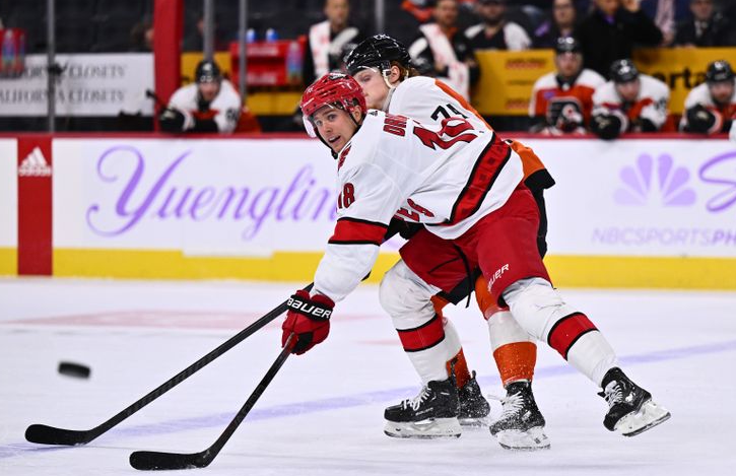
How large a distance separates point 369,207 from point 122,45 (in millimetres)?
13388

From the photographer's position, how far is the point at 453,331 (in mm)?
8155

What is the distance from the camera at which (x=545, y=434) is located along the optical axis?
7.48 m

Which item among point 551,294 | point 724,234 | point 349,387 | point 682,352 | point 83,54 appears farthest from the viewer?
point 83,54

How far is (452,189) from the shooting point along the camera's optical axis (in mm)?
7331

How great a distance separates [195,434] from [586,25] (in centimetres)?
1118

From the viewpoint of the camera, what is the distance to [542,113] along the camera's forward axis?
1842 cm

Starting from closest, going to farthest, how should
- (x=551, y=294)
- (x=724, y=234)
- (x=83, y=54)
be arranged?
(x=551, y=294) → (x=724, y=234) → (x=83, y=54)

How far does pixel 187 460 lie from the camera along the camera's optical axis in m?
6.58

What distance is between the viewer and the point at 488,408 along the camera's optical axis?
826 cm

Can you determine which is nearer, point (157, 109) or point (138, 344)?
point (138, 344)

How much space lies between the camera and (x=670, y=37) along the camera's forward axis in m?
18.8

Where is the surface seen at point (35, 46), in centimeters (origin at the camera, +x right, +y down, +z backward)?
(-248, -143, -2012)

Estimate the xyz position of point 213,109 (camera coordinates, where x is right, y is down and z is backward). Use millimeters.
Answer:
(-1088, -909, -19069)

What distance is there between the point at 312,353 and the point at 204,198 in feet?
24.2

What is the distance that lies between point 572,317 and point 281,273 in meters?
11.4

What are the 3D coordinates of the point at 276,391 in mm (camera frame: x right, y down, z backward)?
(-315, 528, -9314)

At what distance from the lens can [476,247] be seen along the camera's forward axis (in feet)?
24.5

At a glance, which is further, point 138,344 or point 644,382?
point 138,344

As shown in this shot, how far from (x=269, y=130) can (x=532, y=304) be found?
13275mm

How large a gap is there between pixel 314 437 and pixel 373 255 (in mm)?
715

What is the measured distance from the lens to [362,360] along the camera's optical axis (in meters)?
10.9

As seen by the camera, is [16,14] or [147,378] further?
[16,14]
